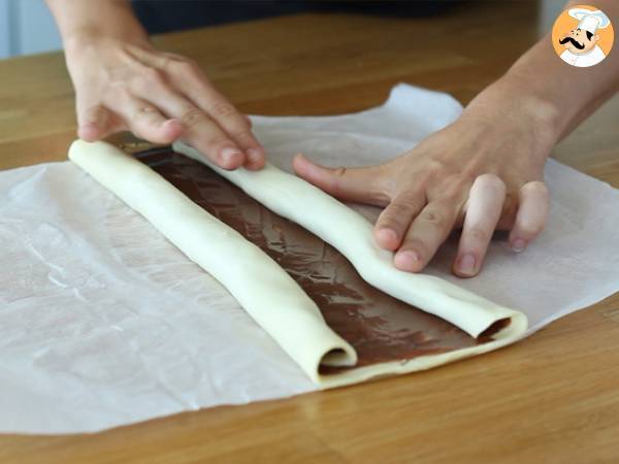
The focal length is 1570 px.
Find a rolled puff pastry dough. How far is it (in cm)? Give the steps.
Location: (273, 279)
Edges: (69, 156), (496, 348)
Apparent size = √((496 - 69)² + (348 - 156)²) = 468 px
Physical size ≈ 32.0 cm
Depth = focal length · physical size / apparent size = 1570 · 32.0 / 468 = 107.4 cm
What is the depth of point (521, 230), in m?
1.099
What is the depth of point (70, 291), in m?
1.064
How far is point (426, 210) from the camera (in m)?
1.102
